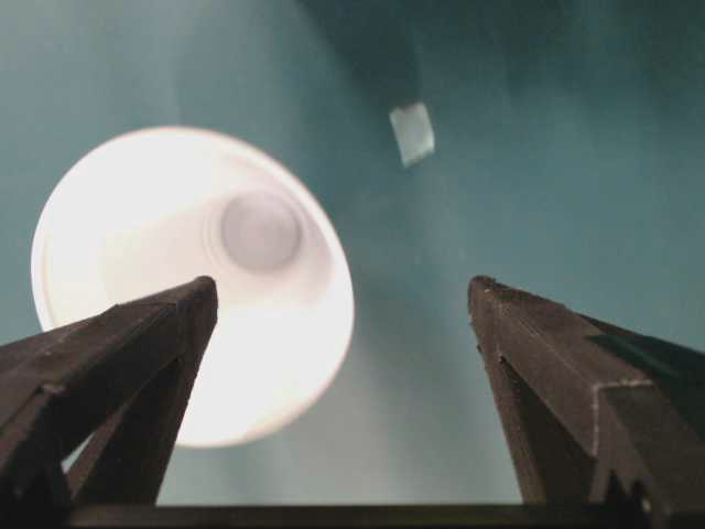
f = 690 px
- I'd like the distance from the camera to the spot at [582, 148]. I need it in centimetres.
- About 22.7 cm
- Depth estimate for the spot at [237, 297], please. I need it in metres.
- About 0.243 m
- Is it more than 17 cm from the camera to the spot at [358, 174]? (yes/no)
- Yes
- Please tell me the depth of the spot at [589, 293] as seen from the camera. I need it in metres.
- About 0.239 m
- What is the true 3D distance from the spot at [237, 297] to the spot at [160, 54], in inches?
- About 3.4 in
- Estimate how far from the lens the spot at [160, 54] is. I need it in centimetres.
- About 23.1 cm
